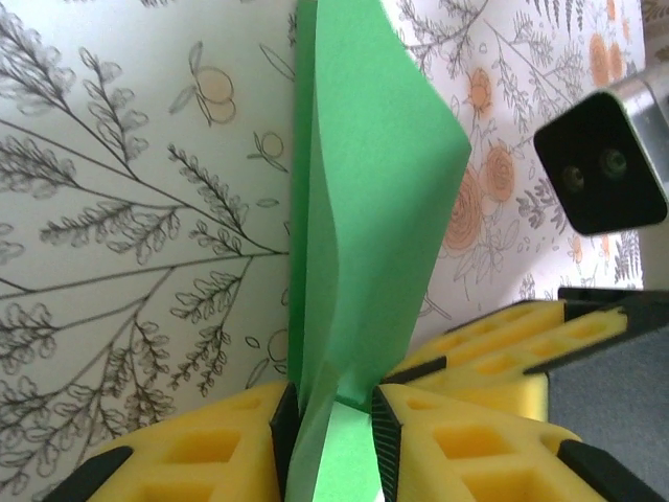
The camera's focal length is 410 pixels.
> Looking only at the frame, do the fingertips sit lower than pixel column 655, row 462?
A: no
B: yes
A: no
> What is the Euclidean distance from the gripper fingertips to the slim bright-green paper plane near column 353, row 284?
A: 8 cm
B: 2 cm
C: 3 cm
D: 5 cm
C: 3 cm
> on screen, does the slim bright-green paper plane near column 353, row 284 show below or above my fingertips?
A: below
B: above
B: above
